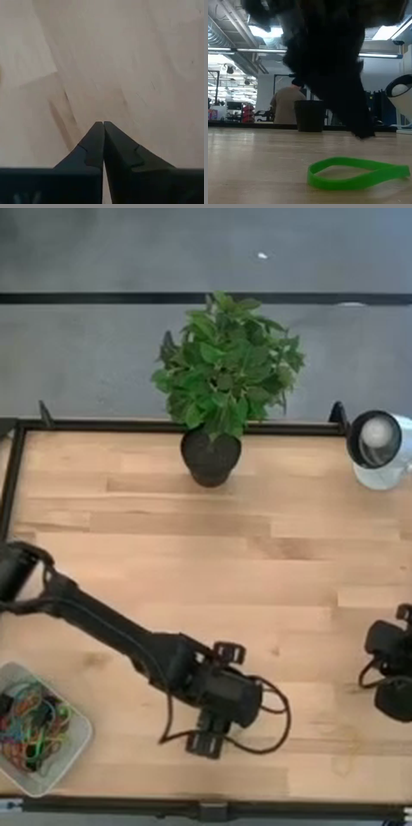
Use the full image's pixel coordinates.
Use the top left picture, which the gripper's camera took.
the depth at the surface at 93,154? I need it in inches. 2.6 in
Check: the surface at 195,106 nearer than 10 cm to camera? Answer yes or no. no
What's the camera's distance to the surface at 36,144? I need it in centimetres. 16.1 cm
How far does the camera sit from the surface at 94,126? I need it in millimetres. 96 mm
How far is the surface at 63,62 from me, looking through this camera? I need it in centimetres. 16.0 cm
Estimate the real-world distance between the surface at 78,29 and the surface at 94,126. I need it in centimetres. 10.1 cm
